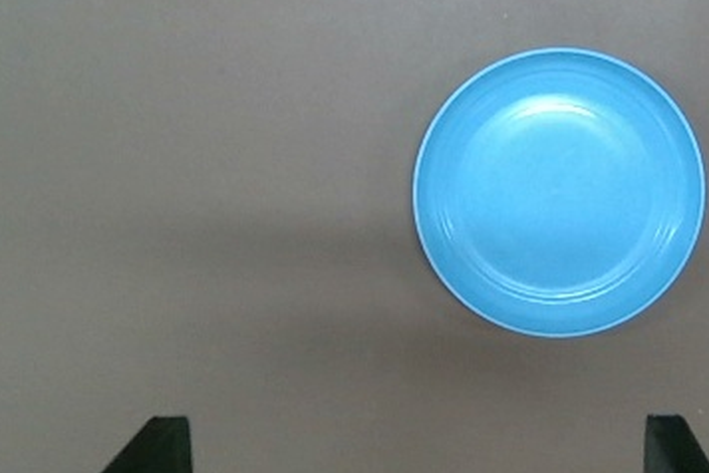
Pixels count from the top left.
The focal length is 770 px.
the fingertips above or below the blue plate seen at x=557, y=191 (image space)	Below.
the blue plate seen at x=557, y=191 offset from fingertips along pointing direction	37.6 centimetres.
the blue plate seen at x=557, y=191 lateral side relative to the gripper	Right.
